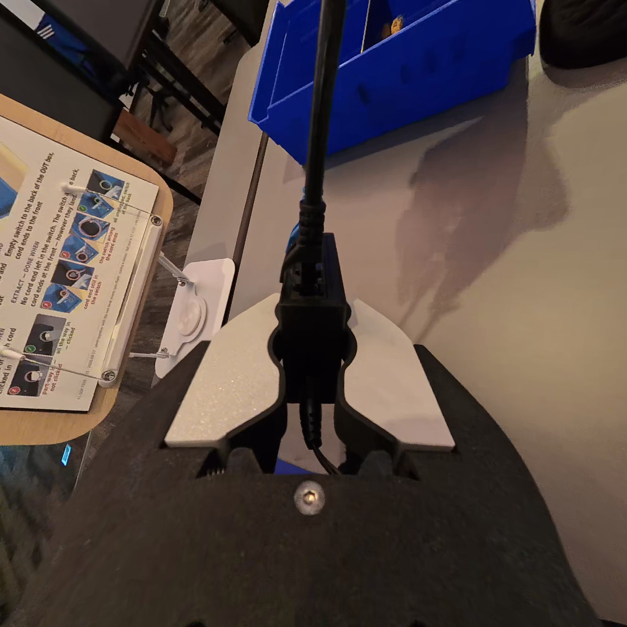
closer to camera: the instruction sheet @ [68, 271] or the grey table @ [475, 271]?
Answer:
Closer: the grey table
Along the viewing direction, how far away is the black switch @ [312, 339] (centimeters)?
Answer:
Close to 9.8 cm.
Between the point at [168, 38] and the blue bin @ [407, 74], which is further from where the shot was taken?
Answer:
The point at [168, 38] is more distant.
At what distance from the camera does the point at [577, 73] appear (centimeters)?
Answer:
23.8 cm.
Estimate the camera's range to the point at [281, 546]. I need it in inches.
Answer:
The camera is 1.7 in from the point at [281, 546].
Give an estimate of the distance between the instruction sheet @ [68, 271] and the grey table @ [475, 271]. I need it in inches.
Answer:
My estimate is 16.5 in.
